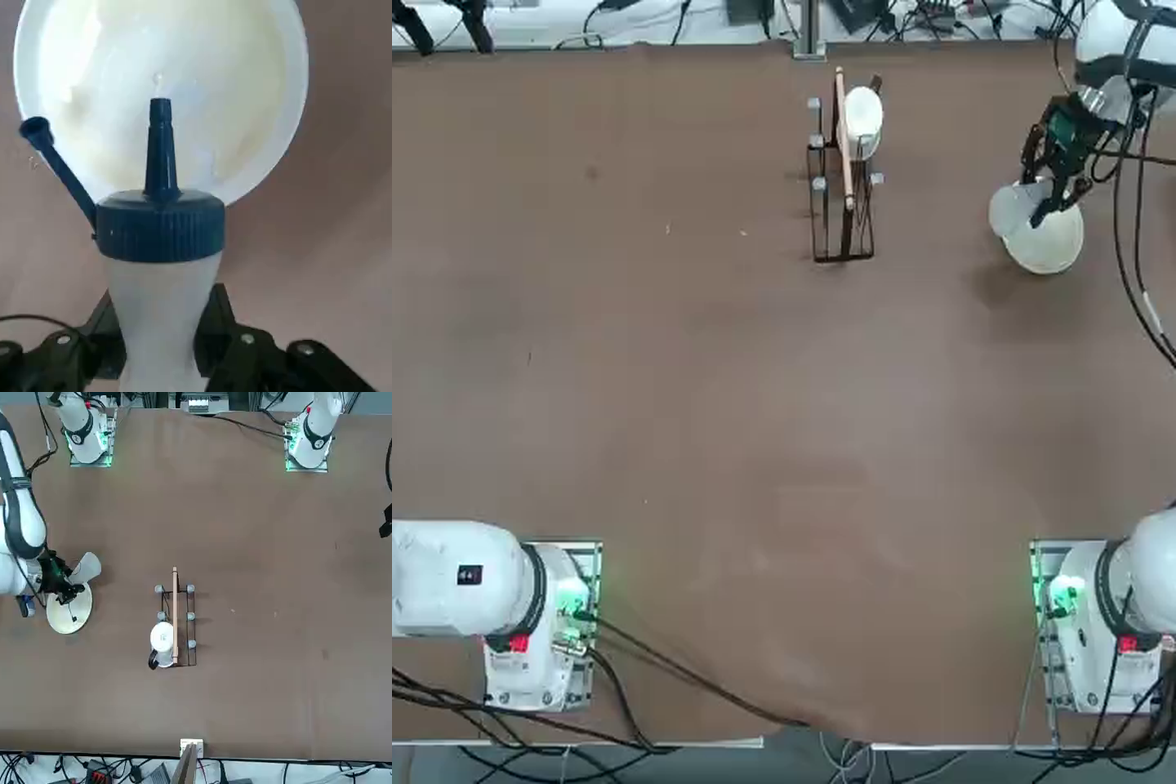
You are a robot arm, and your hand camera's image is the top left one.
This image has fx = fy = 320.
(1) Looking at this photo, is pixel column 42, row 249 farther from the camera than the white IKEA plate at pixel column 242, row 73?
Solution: yes
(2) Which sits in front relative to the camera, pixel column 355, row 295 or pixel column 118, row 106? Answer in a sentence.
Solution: Between pixel column 355, row 295 and pixel column 118, row 106, the lens is nearest to pixel column 118, row 106.
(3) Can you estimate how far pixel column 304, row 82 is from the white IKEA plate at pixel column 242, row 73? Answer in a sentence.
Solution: The straight-line distance between the white IKEA plate at pixel column 242, row 73 and pixel column 304, row 82 is 0.041 m.
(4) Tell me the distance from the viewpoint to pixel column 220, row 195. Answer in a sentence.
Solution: The depth of pixel column 220, row 195 is 0.245 m.
